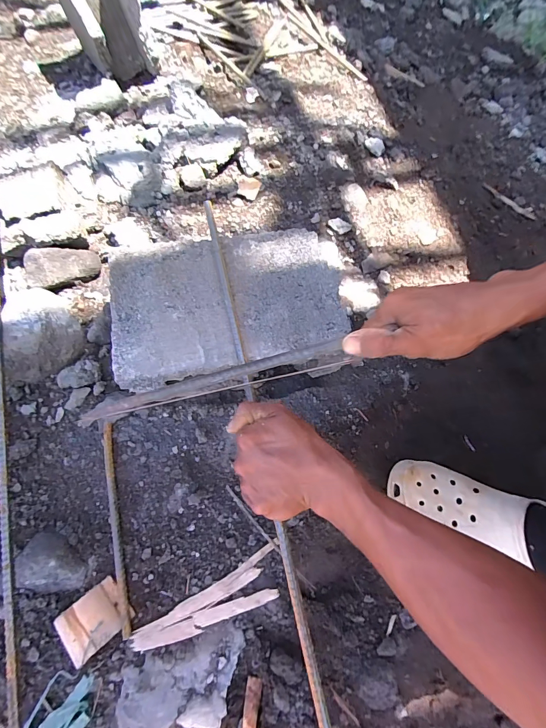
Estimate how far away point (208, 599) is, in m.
0.42
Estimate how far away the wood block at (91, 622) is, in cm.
41.2
